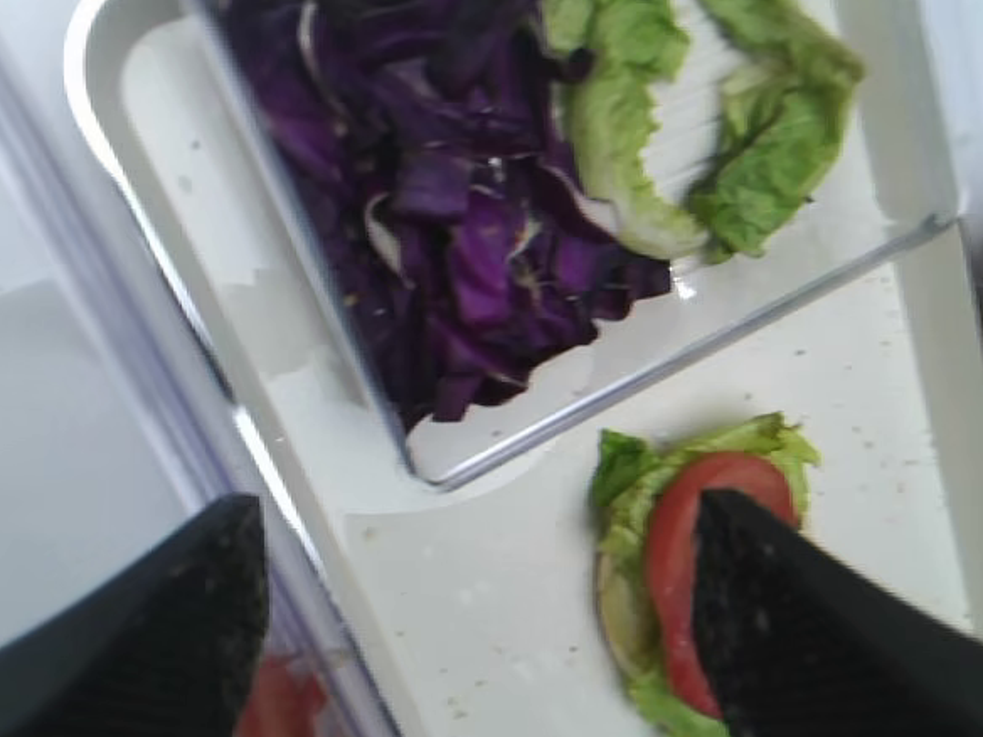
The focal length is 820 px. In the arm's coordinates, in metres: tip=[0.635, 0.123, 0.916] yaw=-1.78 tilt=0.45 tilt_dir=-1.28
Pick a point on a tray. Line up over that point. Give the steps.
Tray: at (462, 588)
Where the gripper would land: (302, 393)
Error right in the picture ≈ 0.049 m
Error up in the picture ≈ -0.068 m
Picture right, in the arm's axes = (cos(yaw), sin(yaw)) = (cos(-1.78), sin(-1.78)) = (-0.208, -0.978)
Picture up, in the arm's axes = (-sin(yaw), cos(yaw)) = (0.978, -0.208)
Move = error right · picture right + error up · picture up = 0.049 · (-0.208, -0.978) + (-0.068) · (0.978, -0.208) = (-0.077, -0.034) m
New position = tip + move = (0.635, 0.123) + (-0.077, -0.034) = (0.558, 0.089) m
Distance to move = √((-0.077)² + (-0.034)²) = 0.084 m
Lined up before the move (within 0.02 m)? 0.084 ≥ 0.02, so no
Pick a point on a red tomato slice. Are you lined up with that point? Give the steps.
Red tomato slice: at (753, 475)
Where the gripper would land: (302, 393)
Error right in the picture ≈ 0.137 m
Error up in the picture ≈ -0.032 m
Picture right, in the arm's axes = (cos(yaw), sin(yaw)) = (cos(-1.78), sin(-1.78)) = (-0.208, -0.978)
Picture up, in the arm's axes = (-sin(yaw), cos(yaw)) = (0.978, -0.208)
Move = error right · picture right + error up · picture up = 0.137 · (-0.208, -0.978) + (-0.032) · (0.978, -0.208) = (-0.060, -0.127) m
New position = tip + move = (0.635, 0.123) + (-0.060, -0.127) = (0.575, -0.004) m
Distance to move = √((-0.060)² + (-0.127)²) = 0.140 m
Lined up (within 0.02 m)? 0.140 ≥ 0.02, so no
